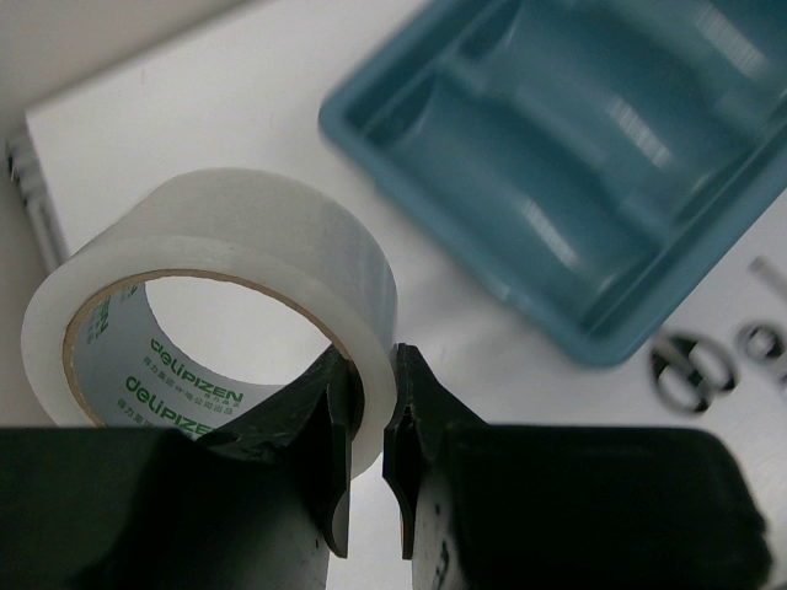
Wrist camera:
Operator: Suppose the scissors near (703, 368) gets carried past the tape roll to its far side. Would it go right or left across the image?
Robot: left
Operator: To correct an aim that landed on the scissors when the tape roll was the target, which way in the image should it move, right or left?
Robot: left
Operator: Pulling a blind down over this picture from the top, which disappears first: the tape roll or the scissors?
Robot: the tape roll
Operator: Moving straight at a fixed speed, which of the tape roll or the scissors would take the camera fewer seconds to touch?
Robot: the tape roll
